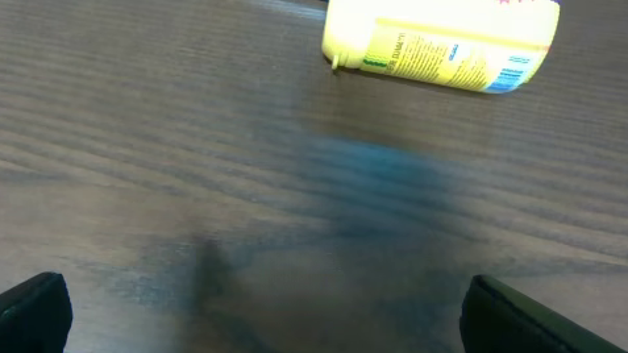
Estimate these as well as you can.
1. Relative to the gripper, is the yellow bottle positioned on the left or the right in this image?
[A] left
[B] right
[B] right
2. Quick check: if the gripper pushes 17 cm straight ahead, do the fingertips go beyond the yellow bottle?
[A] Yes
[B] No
[A] Yes
